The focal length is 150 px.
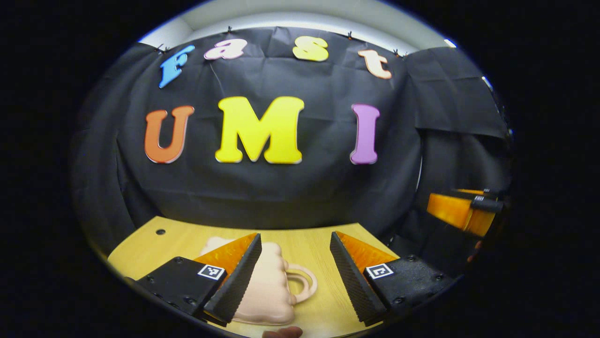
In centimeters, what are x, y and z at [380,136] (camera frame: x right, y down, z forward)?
(34.6, -16.4, 55.0)

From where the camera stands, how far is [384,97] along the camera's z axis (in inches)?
20.11

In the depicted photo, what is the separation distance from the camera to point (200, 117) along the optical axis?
434mm

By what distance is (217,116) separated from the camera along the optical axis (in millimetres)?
446

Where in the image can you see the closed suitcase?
(265, 287)

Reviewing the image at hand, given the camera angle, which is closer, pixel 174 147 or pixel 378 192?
pixel 174 147

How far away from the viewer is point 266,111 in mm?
468

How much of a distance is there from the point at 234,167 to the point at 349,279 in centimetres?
50.5

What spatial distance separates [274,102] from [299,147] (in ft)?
0.680

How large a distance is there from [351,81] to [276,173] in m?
0.522

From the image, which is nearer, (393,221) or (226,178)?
(226,178)

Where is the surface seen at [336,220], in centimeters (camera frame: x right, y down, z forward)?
(16.4, 25.5, 61.4)

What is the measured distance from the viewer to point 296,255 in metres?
0.456

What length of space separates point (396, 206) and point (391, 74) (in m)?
0.785

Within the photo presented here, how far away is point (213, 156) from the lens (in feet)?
1.535

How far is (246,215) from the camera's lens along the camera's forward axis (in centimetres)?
53.2

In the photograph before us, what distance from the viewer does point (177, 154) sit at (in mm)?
440
